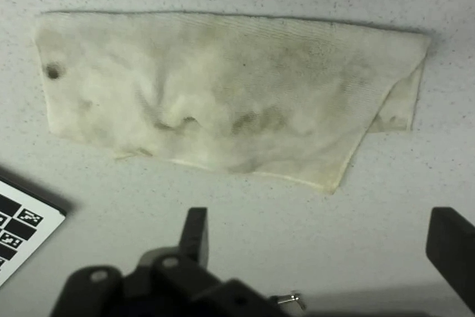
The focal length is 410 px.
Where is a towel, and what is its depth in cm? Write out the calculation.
Pixel: (233, 94)
Edge pixels: (40, 68), (412, 118)
Apparent span = √((412 - 40)² + (118 - 68)²) = 375 px
Actual span ≈ 32.9 cm
Distance from the camera = focal length · actual span / apparent span = 410 · 32.9 / 375 = 36.0 cm
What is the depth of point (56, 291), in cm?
62.0
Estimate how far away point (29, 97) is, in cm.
37.3
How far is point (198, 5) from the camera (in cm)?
30.8
